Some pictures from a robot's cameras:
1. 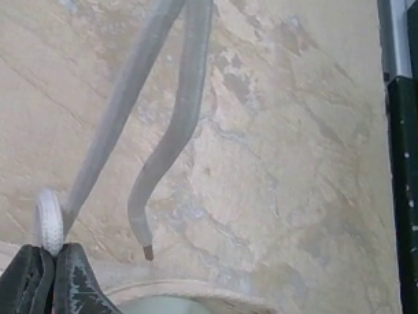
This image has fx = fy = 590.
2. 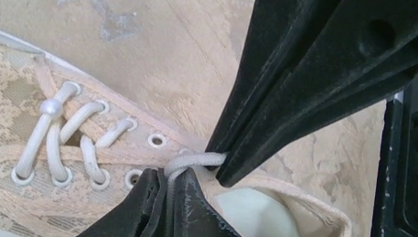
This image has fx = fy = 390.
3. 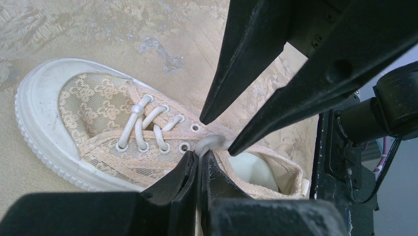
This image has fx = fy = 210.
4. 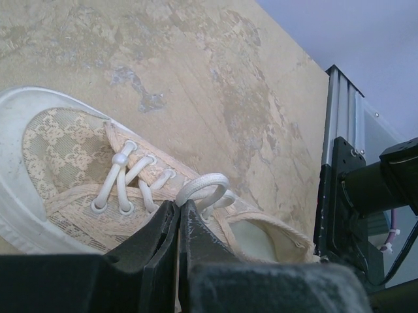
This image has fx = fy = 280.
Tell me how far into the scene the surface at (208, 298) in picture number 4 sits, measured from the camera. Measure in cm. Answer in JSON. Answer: {"value_cm": 3.0}
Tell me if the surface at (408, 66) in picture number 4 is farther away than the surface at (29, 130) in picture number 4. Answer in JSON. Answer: {"value": true}
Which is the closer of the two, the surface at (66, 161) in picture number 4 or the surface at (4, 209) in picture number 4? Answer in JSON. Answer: {"value": "surface at (4, 209) in picture number 4"}
